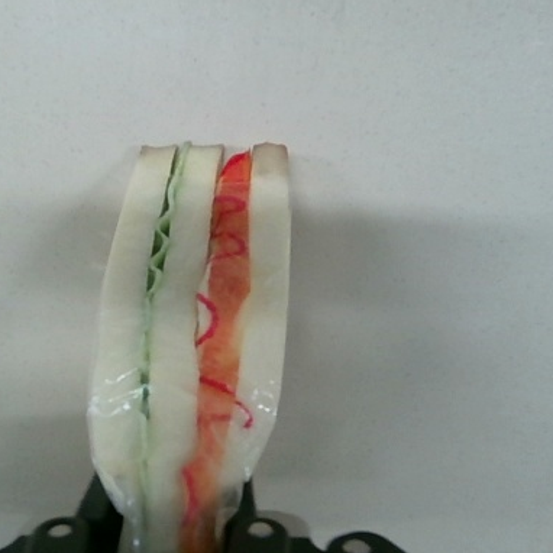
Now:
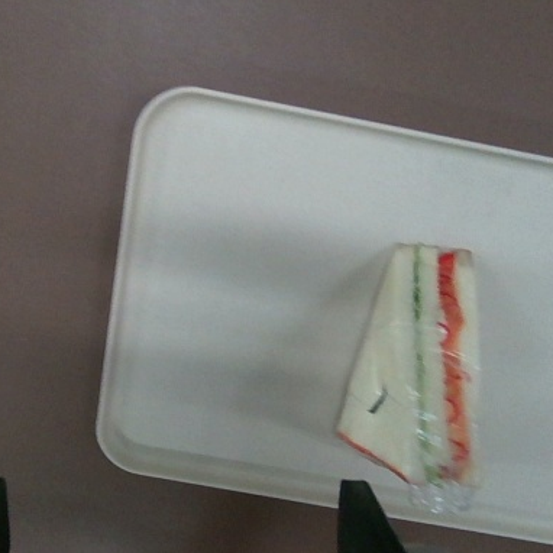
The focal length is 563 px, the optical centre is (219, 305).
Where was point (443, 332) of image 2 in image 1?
[206, 316]
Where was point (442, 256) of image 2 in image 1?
[227, 164]
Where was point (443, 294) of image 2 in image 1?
[220, 236]
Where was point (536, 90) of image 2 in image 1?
out of view
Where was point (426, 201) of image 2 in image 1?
[182, 55]
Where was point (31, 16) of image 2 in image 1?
out of view
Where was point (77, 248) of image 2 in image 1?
out of view
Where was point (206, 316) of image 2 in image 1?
out of view
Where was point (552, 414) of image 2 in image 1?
[480, 431]
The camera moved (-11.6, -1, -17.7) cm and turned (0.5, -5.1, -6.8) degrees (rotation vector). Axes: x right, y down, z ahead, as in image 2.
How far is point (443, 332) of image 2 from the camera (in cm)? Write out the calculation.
Same point in image 1: (206, 316)
Lens distortion: small
With the camera's turn undone = (206, 316) rotated by (-0.5, 5.1, 6.8) degrees = (255, 322)
Parallax in x = 255 − 443 = -188 px
Pixels from centre = 255 − 219 = 36 px
Depth = (focal length × move right − pixels from centre × move ahead) / parallax = (563 × (-11.6) − 36 × (-17.7)) / (-188) = (-6530.8 − (-637.2)) / (-188) = -5893.6 / (-188) = 31.3 cm
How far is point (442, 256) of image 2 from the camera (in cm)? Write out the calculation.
Same point in image 1: (227, 164)
Lens distortion: small
With the camera's turn undone = (227, 164) rotated by (-0.5, 5.1, 6.8) degrees = (294, 173)
Parallax in x = 294 − 442 = -148 px
Pixels from centre = 294 − 219 = 75 px
Depth = (focal length × move right − pixels from centre × move ahead) / parallax = (563 × (-11.6) − 75 × (-17.7)) / (-148) = (-6530.8 − (-1327.5)) / (-148) = -5203.3 / (-148) = 35.2 cm
